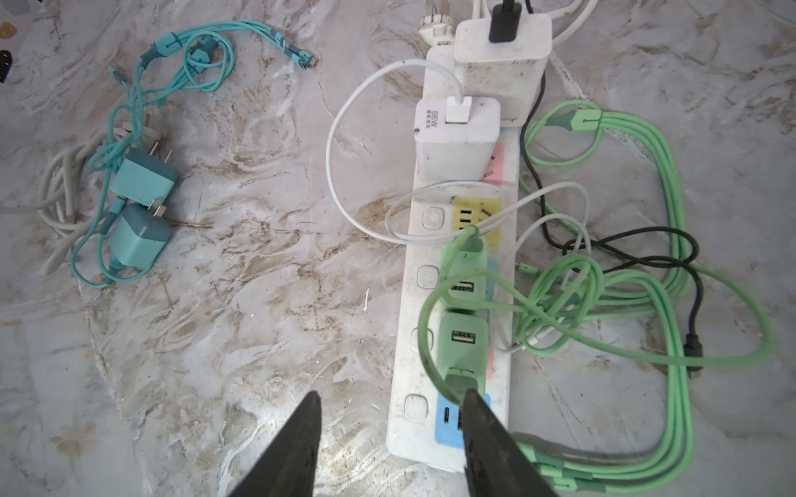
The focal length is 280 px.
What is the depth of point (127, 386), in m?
0.272
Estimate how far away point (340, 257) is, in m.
0.252
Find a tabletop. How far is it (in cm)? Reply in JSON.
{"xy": [258, 322], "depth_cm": 25.6}
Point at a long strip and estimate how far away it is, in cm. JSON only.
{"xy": [413, 375], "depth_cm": 19.3}
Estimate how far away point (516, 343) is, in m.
0.199
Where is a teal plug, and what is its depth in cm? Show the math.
Location: (144, 180)
Edges: (133, 201), (156, 159)
Span in pixels = √((156 - 133)² + (201 - 159)²) = 48 px
Actual span ≈ 4.5 cm
Depth = focal length × actual span / span in pixels = 280 × 4.5 / 48 = 26.2 cm
